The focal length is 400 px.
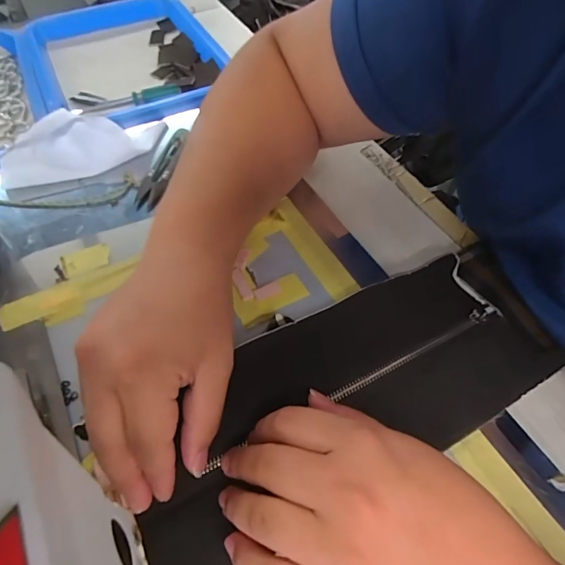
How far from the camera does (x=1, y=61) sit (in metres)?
0.514

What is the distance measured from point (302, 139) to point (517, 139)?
0.162 m

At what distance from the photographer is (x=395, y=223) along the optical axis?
39.1 cm

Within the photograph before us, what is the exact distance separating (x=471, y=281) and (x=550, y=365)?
0.081 meters

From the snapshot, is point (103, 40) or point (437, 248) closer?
point (437, 248)

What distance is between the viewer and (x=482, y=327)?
0.308 m

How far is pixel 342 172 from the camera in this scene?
430mm

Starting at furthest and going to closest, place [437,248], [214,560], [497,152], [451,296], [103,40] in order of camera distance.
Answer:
[103,40] > [437,248] > [451,296] > [497,152] > [214,560]

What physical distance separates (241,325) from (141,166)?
20.9 cm

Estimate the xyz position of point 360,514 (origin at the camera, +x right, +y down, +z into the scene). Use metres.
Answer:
(0.033, 0.098, 0.169)

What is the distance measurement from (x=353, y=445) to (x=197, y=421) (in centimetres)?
9.0

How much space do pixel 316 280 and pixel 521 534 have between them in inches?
7.77

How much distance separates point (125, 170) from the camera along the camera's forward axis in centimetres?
39.1

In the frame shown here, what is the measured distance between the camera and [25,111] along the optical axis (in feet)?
1.525

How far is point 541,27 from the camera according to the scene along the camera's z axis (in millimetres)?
209

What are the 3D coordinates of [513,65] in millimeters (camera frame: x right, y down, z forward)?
(126, -119, 227)

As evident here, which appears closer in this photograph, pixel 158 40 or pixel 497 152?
pixel 497 152

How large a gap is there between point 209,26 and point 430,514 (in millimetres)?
739

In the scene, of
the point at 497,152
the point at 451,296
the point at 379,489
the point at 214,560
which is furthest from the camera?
the point at 451,296

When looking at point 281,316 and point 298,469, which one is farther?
point 281,316

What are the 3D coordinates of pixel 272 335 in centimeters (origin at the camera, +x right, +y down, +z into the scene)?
(-0.7, 3.8, 28.4)

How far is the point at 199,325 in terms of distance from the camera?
0.220 meters

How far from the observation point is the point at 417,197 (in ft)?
1.338
